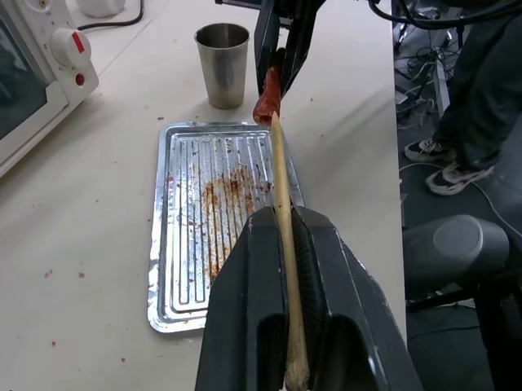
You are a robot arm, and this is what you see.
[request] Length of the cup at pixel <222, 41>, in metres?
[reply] It's 0.097 metres long.
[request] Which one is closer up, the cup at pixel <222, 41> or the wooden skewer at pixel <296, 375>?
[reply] The wooden skewer is closer to the camera.
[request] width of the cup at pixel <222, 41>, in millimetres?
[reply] Looks like 50 millimetres.
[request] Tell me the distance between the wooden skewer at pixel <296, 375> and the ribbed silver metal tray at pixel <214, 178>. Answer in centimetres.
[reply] Looks like 26.2 centimetres.
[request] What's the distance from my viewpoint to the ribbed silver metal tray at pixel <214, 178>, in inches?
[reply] About 12.4 inches from the camera.
